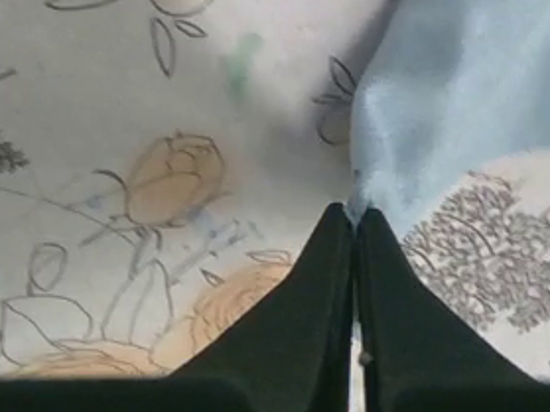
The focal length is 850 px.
Who's farther from the camera here, the surface at column 539, row 342 or the surface at column 54, row 227?
surface at column 539, row 342
Can you tell how far the surface at column 359, row 135 is from the camera, in metres? Leave out the unit.
0.149
From where this photo was taken, how far away is the surface at column 131, row 180, in metres? Leave out the unit.
0.144
Depth estimate for the surface at column 194, row 26, please. Answer in metres. Leave out the unit.
0.130
What distance is the surface at column 38, row 215 from the camera at, in metres? Leave out the unit.
0.142
